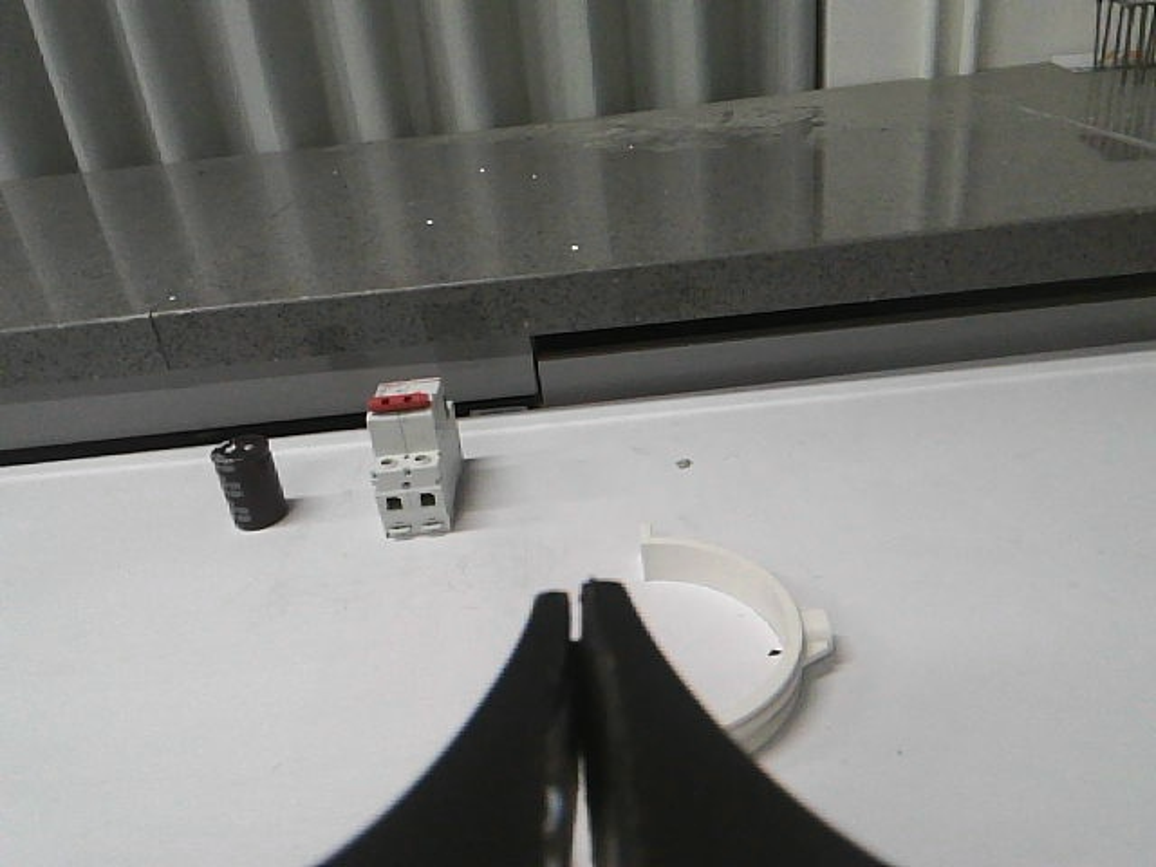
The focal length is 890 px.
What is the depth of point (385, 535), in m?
0.48
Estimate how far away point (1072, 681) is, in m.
0.34
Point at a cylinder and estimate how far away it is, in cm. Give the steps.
Position in the image: (242, 461)
Edge pixels: (235, 437), (264, 526)
Size in the image = √((264 − 235)² + (526 − 437)²) = 94 px
Real size ≈ 5.2 cm
Depth = focal length × real size ÷ size in the image = 890 × 5.2 ÷ 94 = 49.2 cm
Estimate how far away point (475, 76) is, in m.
1.03
